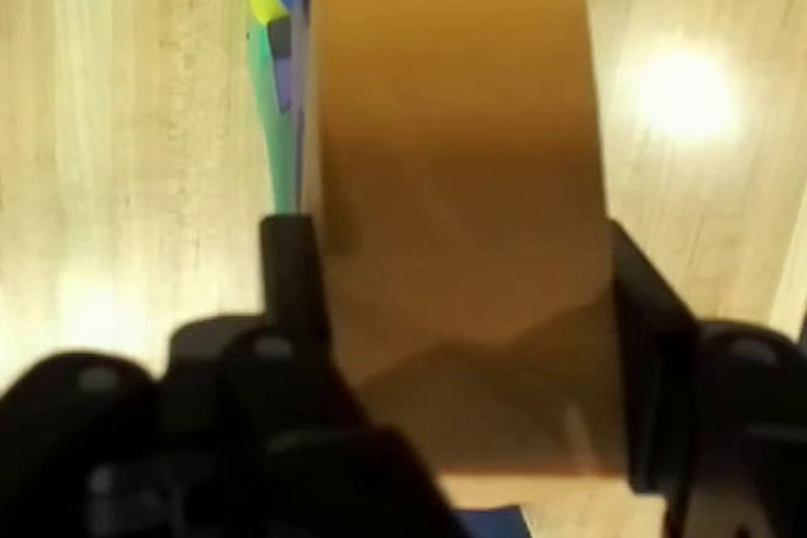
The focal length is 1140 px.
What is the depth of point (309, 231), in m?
0.157
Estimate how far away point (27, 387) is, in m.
0.116
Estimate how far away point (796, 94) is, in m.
0.560
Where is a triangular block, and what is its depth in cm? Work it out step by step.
Location: (465, 183)
Opposite edges: (310, 227), (608, 215)
Size in the image = sqrt((608 - 310)**2 + (227 - 215)**2) = 298 px
Real size ~ 4.0 cm
Distance = focal length * real size / size in the image = 1140 * 4.0 / 298 = 15.3 cm
